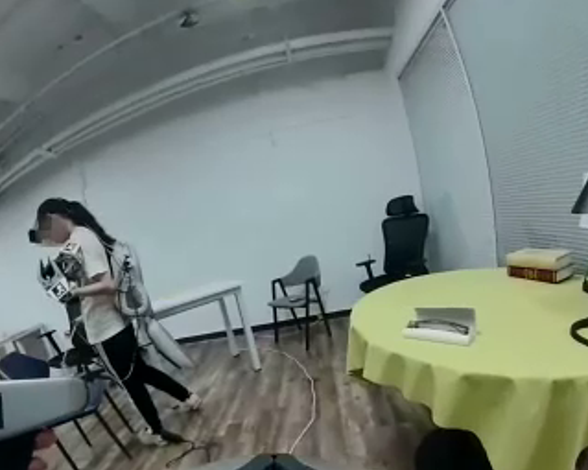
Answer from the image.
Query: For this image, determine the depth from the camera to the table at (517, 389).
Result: roughly 0.38 m
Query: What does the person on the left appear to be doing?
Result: Walking while wearing or carrying equipment
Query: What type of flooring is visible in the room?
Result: The room has a floor with a wood-plank appearance.
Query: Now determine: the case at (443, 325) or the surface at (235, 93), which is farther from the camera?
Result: the surface at (235, 93)
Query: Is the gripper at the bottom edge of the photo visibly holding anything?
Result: No object can be seen held by the gripper at the bottom edge of the photo.
